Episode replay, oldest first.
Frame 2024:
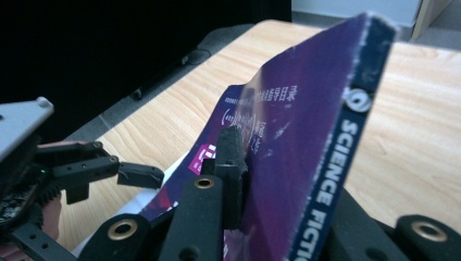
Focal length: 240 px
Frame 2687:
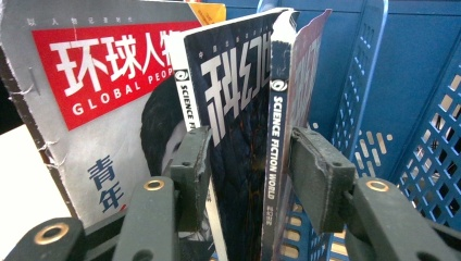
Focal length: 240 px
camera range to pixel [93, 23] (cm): 13.1
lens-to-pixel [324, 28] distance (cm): 23.4
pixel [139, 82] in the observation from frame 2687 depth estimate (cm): 17.1
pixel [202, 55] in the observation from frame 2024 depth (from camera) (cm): 168.9
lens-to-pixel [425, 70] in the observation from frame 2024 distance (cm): 28.0
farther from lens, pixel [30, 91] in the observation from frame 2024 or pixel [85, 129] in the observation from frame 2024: pixel [85, 129] in the observation from frame 2024
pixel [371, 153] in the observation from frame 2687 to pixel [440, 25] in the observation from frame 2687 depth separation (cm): 7.7
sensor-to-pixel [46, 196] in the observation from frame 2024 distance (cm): 17.8
